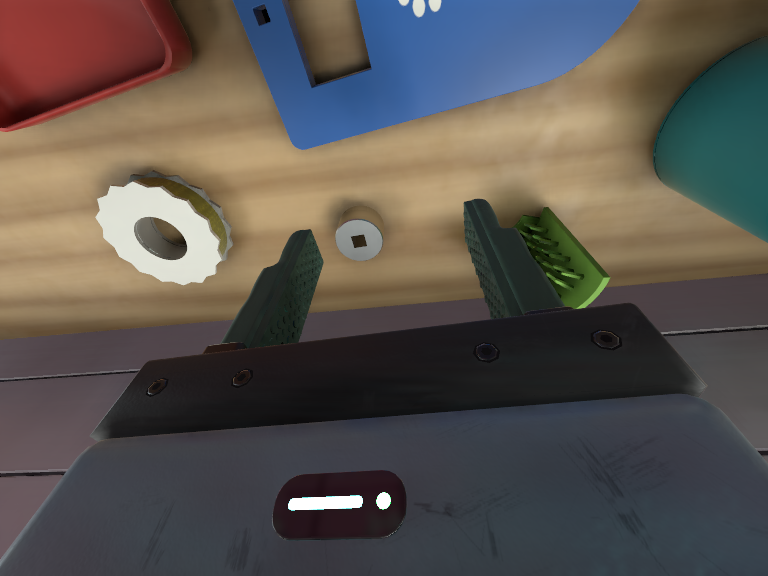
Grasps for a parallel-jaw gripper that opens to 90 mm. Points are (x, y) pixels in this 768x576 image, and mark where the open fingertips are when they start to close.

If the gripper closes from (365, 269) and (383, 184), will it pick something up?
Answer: Yes

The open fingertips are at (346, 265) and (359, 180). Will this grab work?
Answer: Yes

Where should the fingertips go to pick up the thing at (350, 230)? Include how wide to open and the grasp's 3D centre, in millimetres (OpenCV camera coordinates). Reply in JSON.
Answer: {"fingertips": [[325, 221], [395, 235]], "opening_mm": 61, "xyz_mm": [-20, -52, 272]}

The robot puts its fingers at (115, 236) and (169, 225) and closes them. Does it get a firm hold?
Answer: Yes

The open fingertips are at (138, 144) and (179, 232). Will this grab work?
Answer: Yes

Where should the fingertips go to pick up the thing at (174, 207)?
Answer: [[114, 157], [171, 229]]

